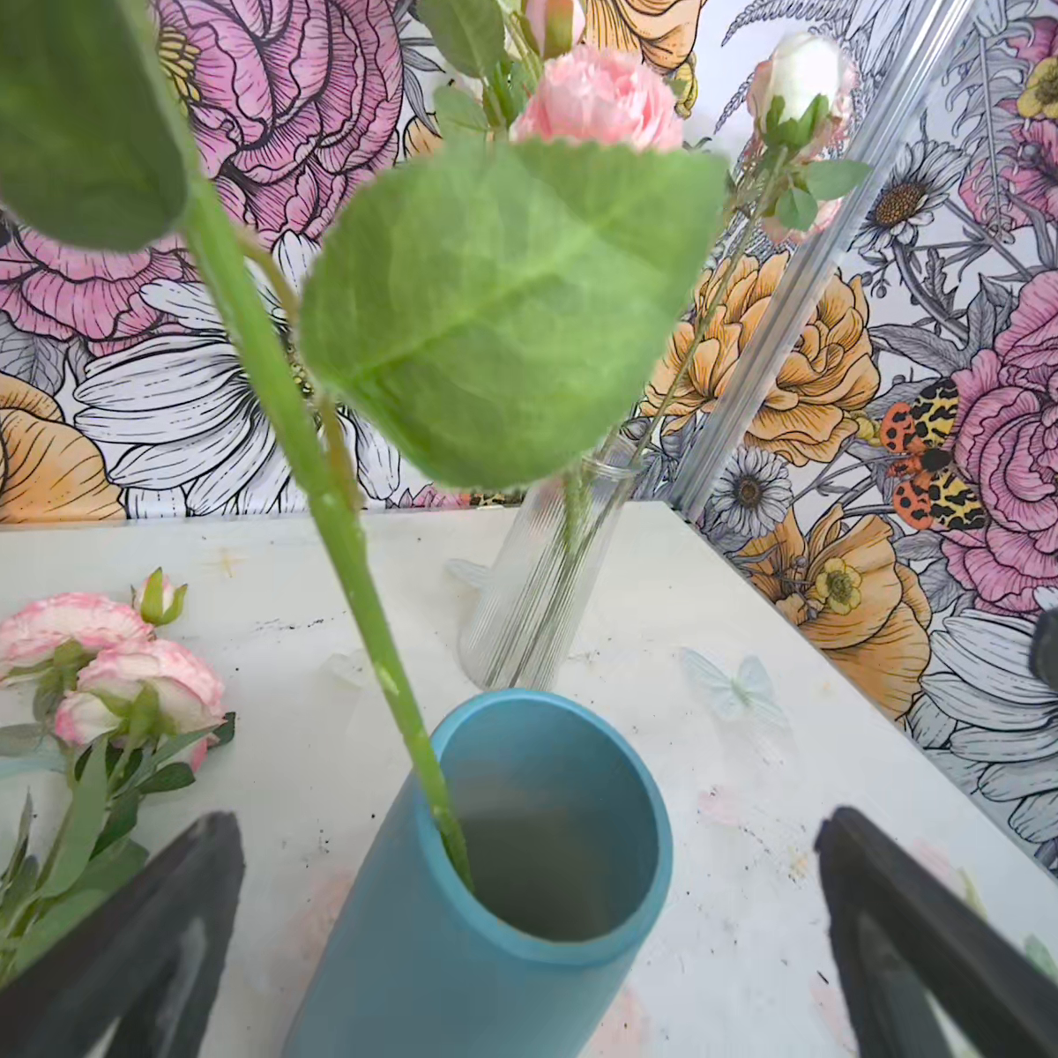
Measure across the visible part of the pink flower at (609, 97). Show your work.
True size: about 5.6 cm
Edge pixels: (536, 92), (674, 102)
Apparent size = sqrt((674 - 536)^2 + (102 - 92)^2) = 138 px
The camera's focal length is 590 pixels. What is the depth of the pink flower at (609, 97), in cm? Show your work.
Depth = focal length * true size / apparent size = 590 * 5.6 / 138 = 23.9 cm
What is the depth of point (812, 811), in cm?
48.9
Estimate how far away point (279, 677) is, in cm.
41.4
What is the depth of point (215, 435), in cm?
50.2
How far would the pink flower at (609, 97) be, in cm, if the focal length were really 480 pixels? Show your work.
Depth = focal length * true size / apparent size = 480 * 5.6 / 138 = 19.5 cm
